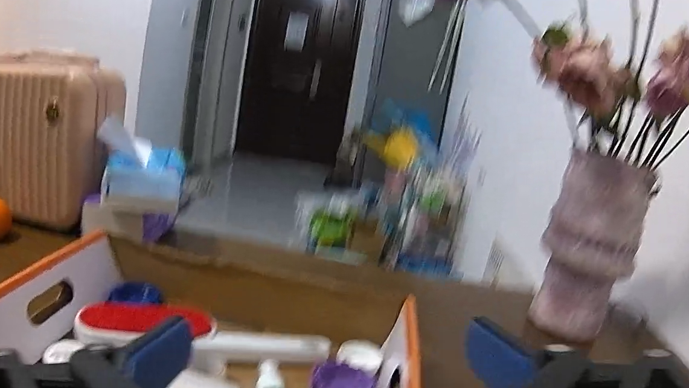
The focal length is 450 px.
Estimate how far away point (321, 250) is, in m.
2.576
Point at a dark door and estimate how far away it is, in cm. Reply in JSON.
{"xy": [304, 62], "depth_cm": 451.3}
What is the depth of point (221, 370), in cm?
32.8
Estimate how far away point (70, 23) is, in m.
2.430
